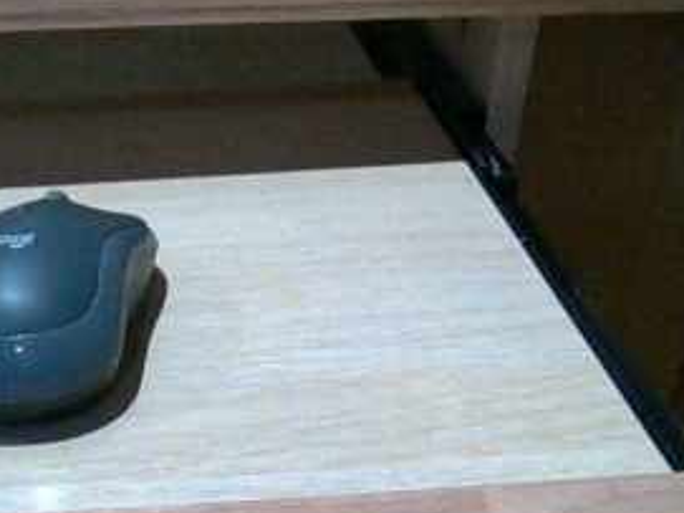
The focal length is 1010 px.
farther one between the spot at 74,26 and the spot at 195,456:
The spot at 74,26
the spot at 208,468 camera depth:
229 mm
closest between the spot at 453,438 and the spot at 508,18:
The spot at 453,438
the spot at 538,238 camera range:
340 mm
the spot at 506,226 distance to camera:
348 mm
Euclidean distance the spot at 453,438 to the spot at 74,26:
201 mm
